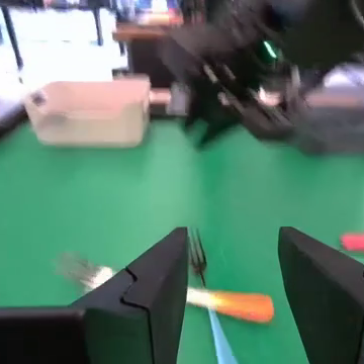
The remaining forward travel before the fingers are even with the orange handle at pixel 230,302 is 13.8 cm.
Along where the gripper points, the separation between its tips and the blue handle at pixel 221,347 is 10.1 cm.
